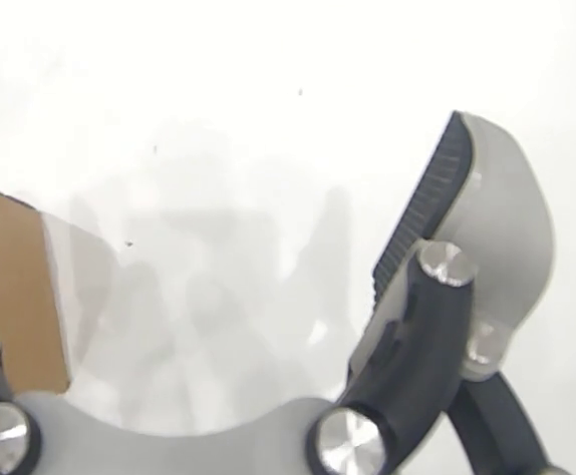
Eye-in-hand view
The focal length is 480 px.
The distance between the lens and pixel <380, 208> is 0.233 m.
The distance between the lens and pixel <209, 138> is 0.231 m.
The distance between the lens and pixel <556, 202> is 0.240 m.
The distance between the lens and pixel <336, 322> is 0.223 m.
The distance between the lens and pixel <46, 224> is 0.217 m.
